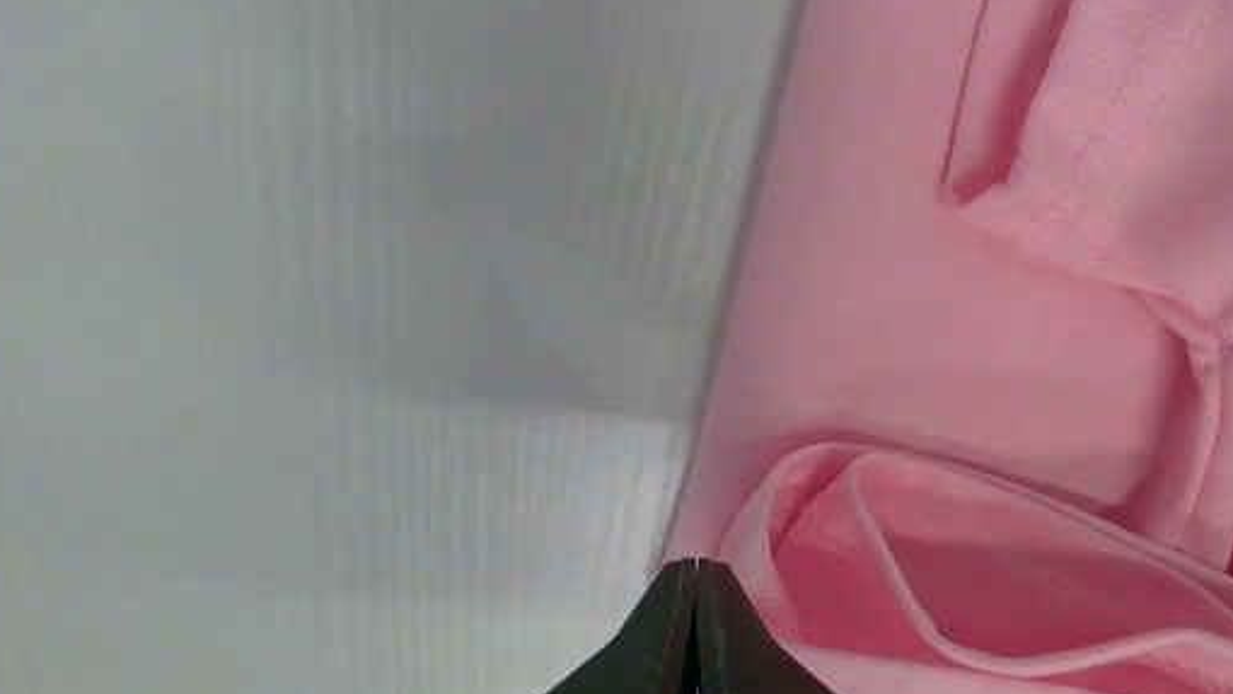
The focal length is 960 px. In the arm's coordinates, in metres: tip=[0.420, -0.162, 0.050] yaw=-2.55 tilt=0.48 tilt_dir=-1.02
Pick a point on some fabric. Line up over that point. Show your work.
Fabric: pixel (1084, 455)
Spot straight below the gripper: (668, 488)
Gap right in the image ~ 0.075 m
Gap up in the image ~ 0.008 m
Image right, in the arm's axes = (cos(yaw), sin(yaw)) = (cos(-2.55), sin(-2.55)) = (-0.830, -0.558)
Image up, in the arm's axes = (-sin(yaw), cos(yaw)) = (0.558, -0.830)
Move = gap right * image right + gap up * image up = 0.075 * (-0.830, -0.558) + 0.008 * (0.558, -0.830) = (-0.058, -0.048) m
Goal = tip + move = (0.420, -0.162) + (-0.058, -0.048) = (0.362, -0.210) m
Length of the move = sqrt((-0.058)**2 + (-0.048)**2) = 0.075 m
Already lined up (within 0.02 m)? 0.075 >= 0.02, so no
